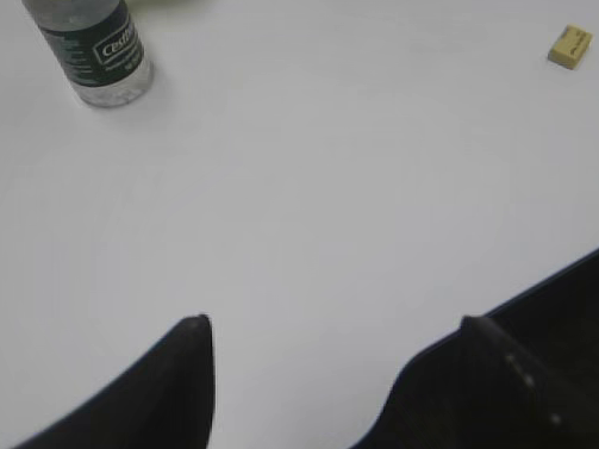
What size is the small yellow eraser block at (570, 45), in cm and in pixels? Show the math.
Real span ≈ 3.3 cm
Endpoints: (559, 63), (582, 29)
Span in pixels = √((582 − 559)² + (63 − 29)²) = 41 px
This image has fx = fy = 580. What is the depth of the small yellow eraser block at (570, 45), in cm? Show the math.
Distance from the camera = focal length × real span ÷ span in pixels = 580 × 3.3 ÷ 41 = 46.7 cm
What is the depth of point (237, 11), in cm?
48.6
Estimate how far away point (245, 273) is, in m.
0.360
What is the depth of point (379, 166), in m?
0.401
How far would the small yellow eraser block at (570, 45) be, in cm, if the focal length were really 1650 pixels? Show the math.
Distance from the camera = focal length × real span ÷ span in pixels = 1650 × 3.3 ÷ 41 = 132.8 cm
